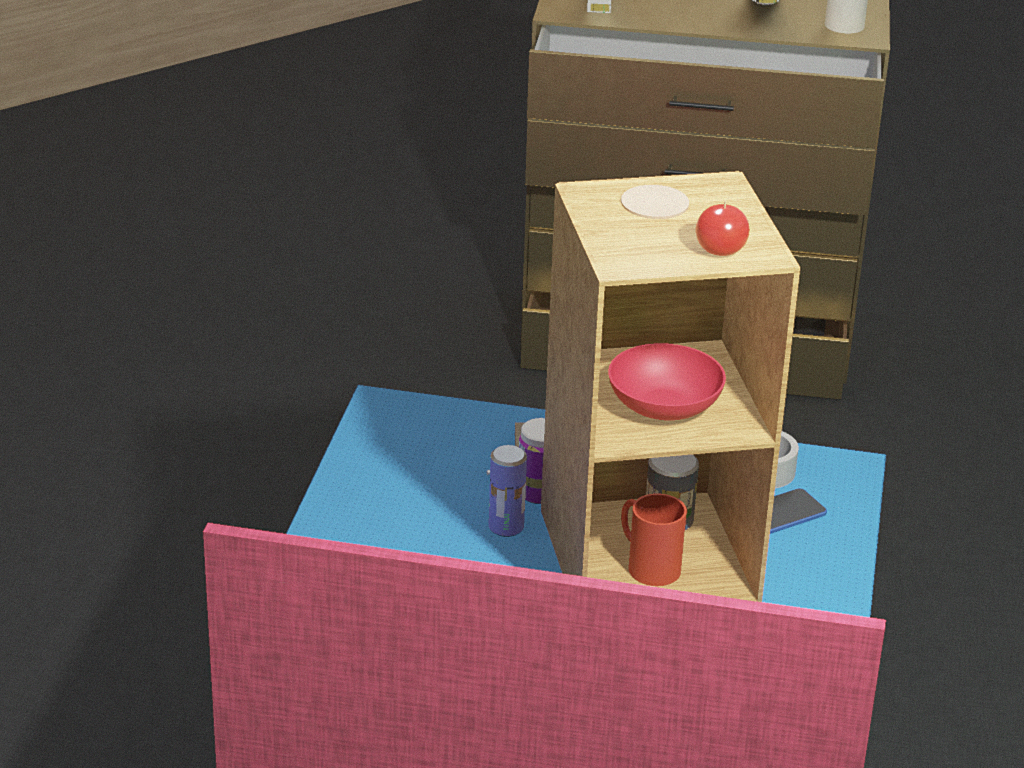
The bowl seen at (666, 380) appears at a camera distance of 3.13 m.
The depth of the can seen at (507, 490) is 3.24 m.
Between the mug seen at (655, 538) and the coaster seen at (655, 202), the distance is 0.49 m.
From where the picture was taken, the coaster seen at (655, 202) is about 3.01 m away.
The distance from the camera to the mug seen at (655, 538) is 3.14 m.
